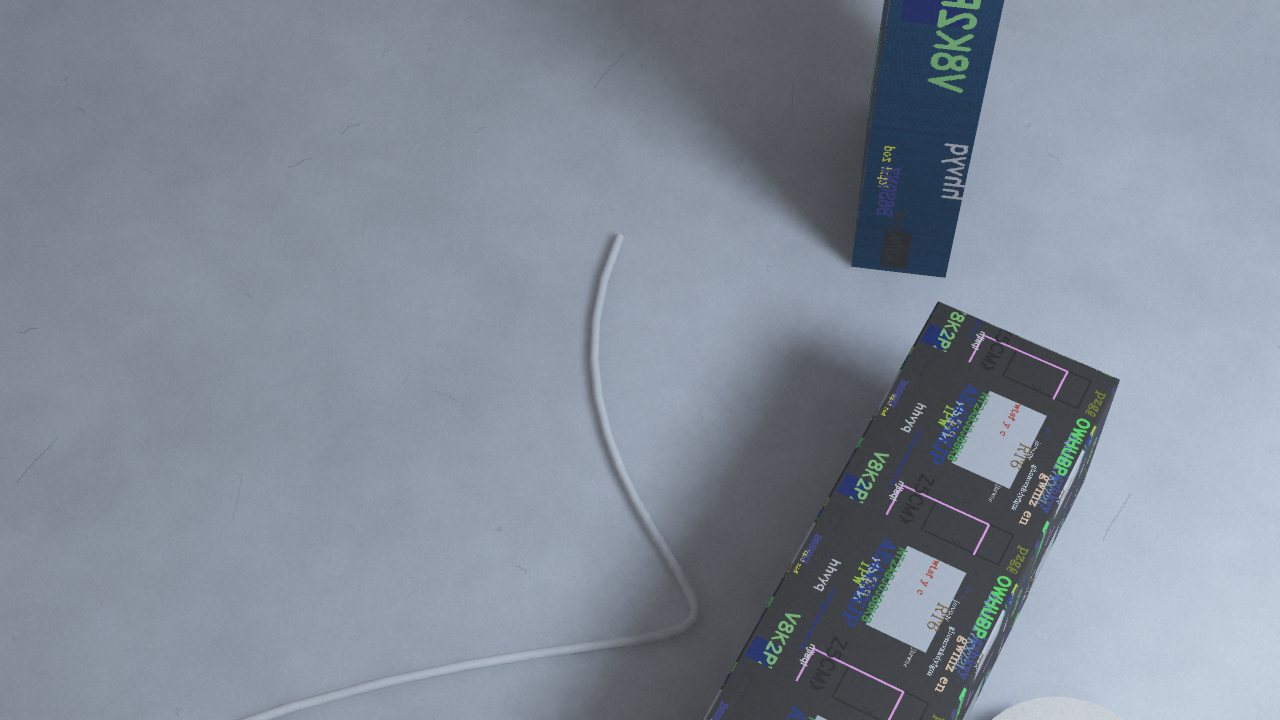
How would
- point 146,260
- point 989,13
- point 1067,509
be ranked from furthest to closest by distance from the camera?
point 146,260, point 1067,509, point 989,13

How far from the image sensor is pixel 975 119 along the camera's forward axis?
744 mm

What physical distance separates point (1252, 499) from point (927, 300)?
0.137 metres

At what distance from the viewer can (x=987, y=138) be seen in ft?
2.818

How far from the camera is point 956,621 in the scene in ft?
2.203

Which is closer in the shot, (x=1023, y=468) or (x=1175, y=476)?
(x=1023, y=468)

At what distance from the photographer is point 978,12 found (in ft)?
2.295

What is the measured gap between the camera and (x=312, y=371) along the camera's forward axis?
0.801 metres

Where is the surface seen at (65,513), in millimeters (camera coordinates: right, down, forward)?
(-200, 53, 769)

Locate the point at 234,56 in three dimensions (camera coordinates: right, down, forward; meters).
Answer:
(-0.162, -0.121, 0.880)

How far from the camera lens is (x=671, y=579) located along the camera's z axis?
756 millimetres

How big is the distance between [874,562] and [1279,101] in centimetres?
30.7

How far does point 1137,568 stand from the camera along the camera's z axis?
759mm

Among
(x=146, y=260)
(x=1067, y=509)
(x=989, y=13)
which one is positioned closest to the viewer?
(x=989, y=13)

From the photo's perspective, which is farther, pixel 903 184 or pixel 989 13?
pixel 903 184

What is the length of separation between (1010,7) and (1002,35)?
16 mm

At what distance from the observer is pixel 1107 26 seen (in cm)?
89.0

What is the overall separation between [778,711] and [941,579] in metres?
0.068

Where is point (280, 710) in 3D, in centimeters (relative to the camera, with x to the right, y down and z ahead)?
(-11.8, 11.5, 72.6)

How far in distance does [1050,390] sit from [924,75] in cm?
11.2

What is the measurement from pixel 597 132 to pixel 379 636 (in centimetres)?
22.7

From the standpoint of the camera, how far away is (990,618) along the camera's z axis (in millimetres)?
672

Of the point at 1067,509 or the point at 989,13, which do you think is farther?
the point at 1067,509
